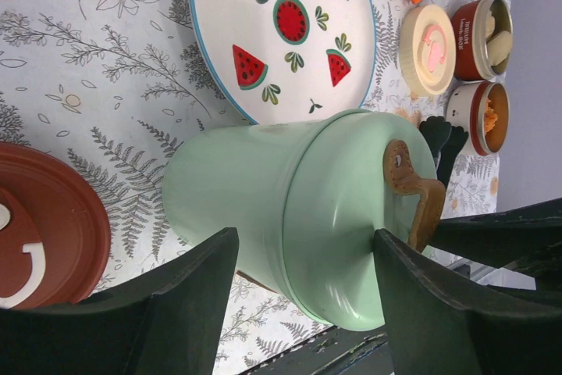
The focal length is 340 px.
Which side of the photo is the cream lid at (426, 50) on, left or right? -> Right
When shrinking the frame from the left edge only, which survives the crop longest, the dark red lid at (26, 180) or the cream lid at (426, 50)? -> The cream lid
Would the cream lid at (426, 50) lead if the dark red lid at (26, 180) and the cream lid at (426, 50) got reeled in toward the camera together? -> No
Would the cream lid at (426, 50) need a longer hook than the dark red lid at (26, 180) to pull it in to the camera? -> Yes
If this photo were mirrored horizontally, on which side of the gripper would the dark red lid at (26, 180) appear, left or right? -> Right
